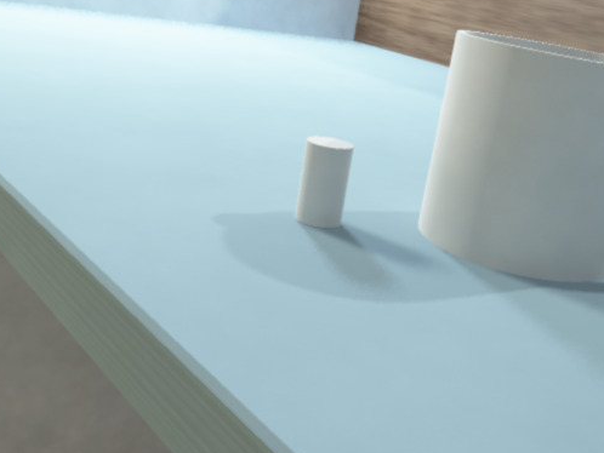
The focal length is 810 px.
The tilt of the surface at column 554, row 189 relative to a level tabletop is 90°.
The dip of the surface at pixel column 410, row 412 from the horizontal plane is 0°.
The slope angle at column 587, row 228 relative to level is 90°.
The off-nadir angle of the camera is 73°.
